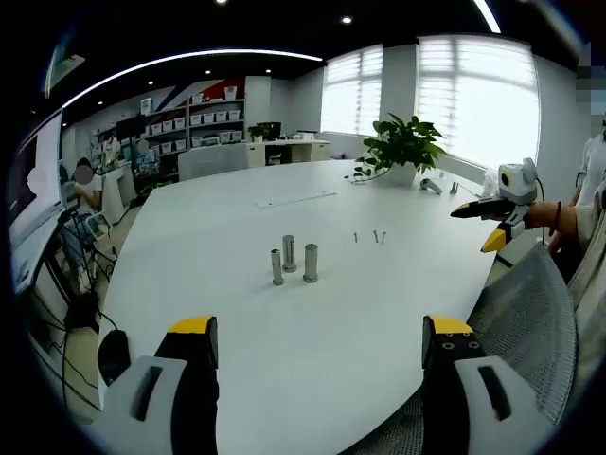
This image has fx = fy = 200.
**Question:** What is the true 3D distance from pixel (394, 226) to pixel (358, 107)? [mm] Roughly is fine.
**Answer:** 3460

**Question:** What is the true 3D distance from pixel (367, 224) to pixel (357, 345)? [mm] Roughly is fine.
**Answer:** 355

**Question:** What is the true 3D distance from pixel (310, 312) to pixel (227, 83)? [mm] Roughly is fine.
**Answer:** 6037

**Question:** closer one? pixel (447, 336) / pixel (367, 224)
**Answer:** pixel (447, 336)

